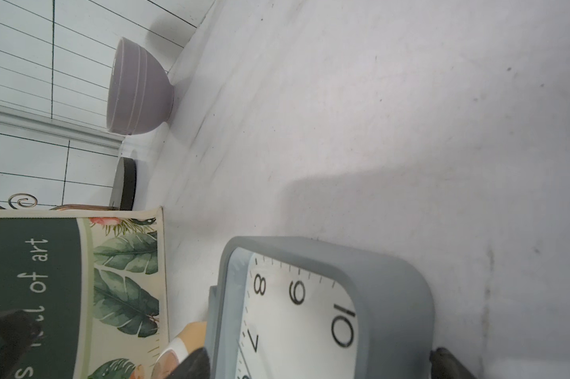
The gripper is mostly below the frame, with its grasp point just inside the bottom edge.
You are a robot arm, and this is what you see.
To be level with the leaf-printed bag near (x=32, y=302), the gripper must still advance 11.2 cm.
For alignment with the leaf-printed bag near (x=32, y=302), the direction of travel is left.
